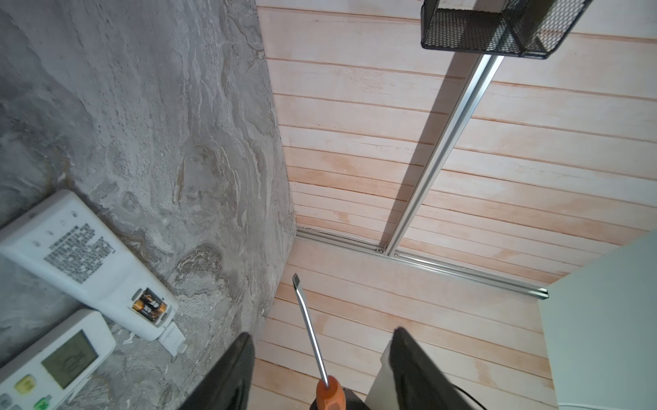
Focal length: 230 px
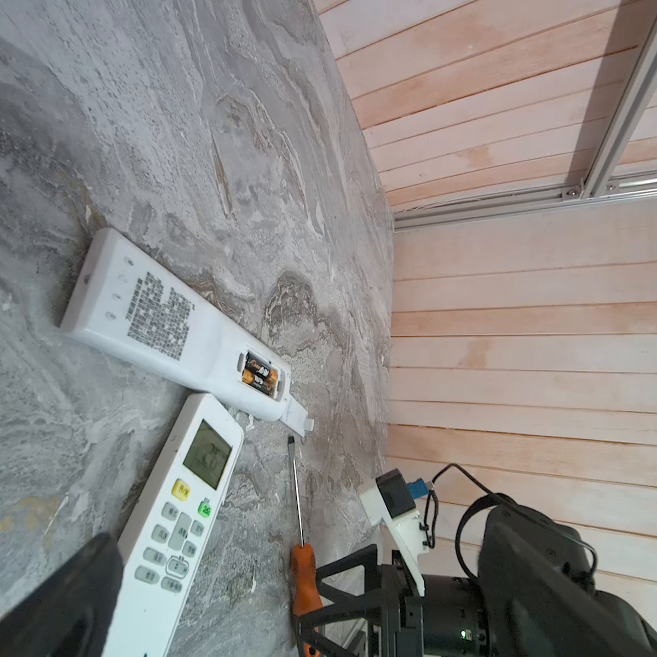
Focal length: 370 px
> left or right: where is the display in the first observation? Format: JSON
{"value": "left"}
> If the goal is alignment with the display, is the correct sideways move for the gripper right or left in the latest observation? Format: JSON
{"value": "left"}
